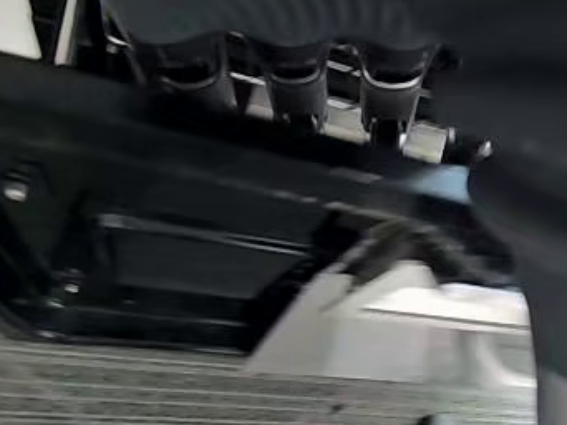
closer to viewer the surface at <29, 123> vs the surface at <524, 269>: the surface at <524, 269>
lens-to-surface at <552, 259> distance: 80 millimeters
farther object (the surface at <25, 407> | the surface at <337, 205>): the surface at <25, 407>
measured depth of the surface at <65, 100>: 129 millimeters
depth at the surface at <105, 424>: 651 millimeters
